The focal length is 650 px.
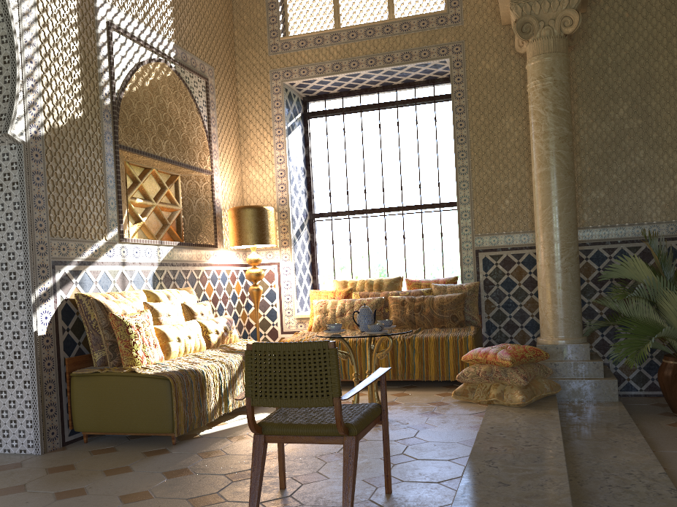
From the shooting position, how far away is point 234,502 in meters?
4.64

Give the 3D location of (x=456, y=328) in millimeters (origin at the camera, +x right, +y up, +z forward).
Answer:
(1717, -1092, 9311)

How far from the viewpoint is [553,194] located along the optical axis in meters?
8.89

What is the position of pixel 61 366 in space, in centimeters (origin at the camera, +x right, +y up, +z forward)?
(-290, -119, 677)

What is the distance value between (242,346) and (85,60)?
3.96m

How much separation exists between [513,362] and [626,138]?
13.7 feet

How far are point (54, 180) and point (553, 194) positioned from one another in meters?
6.26

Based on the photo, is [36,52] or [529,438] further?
[36,52]

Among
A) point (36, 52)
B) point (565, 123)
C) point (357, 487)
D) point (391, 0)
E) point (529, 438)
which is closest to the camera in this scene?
point (357, 487)

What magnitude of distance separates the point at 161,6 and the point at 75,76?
2415mm

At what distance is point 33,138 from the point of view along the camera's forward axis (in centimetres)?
666

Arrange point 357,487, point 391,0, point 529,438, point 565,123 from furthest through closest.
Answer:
point 391,0 → point 565,123 → point 529,438 → point 357,487

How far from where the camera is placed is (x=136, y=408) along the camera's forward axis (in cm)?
648

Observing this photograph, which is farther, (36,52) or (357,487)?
(36,52)

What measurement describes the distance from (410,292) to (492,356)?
7.93ft

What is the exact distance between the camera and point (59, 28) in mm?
7180

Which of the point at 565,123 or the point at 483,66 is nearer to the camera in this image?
the point at 565,123

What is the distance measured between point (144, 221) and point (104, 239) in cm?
124

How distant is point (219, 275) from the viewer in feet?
33.7

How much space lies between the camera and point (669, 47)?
936 cm

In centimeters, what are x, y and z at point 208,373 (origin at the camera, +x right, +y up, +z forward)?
(-142, -131, 702)

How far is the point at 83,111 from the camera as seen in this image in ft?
24.5

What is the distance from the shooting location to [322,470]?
5323 mm
